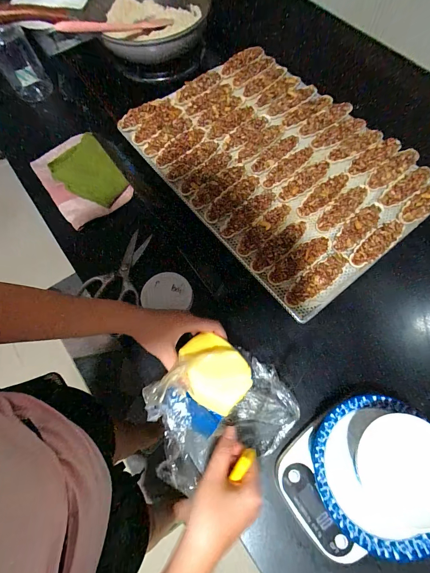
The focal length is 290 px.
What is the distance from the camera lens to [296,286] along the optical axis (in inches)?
14.68

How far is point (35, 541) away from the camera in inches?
9.43

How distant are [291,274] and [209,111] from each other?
1.062ft

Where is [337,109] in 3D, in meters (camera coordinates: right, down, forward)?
(0.206, -0.297, 0.475)

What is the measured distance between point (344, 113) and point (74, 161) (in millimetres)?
553

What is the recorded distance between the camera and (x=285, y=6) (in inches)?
20.60

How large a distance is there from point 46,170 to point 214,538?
2.366 ft

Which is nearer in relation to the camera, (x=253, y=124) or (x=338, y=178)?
(x=338, y=178)

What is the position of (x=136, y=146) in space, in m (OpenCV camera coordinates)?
(-0.132, -0.237, 0.492)

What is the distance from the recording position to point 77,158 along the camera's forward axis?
2.131ft

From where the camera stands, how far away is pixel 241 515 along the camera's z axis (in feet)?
0.992

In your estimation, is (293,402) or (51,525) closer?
(51,525)

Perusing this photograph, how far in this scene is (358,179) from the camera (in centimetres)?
43.0

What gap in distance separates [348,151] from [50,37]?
2.750 ft

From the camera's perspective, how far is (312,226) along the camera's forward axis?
40.4cm

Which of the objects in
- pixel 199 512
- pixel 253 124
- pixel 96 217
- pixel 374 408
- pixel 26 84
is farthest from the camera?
pixel 26 84

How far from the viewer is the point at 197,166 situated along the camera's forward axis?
1.494ft

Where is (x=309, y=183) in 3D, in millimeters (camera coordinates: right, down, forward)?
(142, -156, 428)

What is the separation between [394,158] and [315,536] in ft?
1.776

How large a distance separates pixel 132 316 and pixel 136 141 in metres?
0.302

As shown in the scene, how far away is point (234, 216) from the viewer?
417 millimetres

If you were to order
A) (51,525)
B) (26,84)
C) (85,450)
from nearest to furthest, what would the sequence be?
(51,525), (85,450), (26,84)
